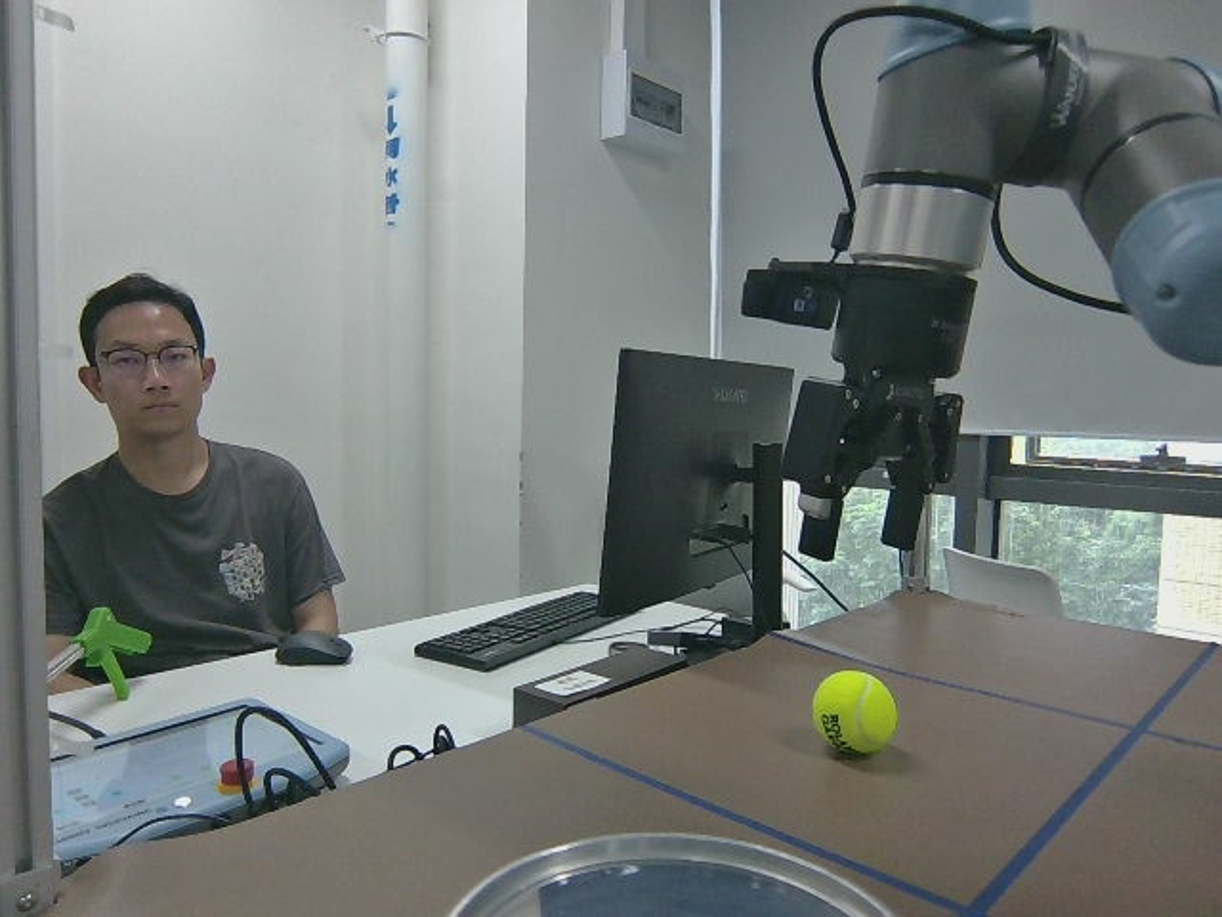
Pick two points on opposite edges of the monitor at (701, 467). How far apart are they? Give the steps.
Actual span ≈ 31.2 cm
Endpoints: (690, 592), (711, 360)
Span in pixels = √((711 − 690)² + (592 − 360)²) = 233 px
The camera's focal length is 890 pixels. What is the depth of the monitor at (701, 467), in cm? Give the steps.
Distance from the camera = focal length × actual span ÷ span in pixels = 890 × 31.2 ÷ 233 = 119.2 cm
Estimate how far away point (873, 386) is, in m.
0.502
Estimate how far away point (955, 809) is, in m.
0.646
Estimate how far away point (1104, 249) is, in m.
0.469
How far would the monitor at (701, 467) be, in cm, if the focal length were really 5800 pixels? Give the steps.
Distance from the camera = focal length × actual span ÷ span in pixels = 5800 × 31.2 ÷ 233 = 776.7 cm
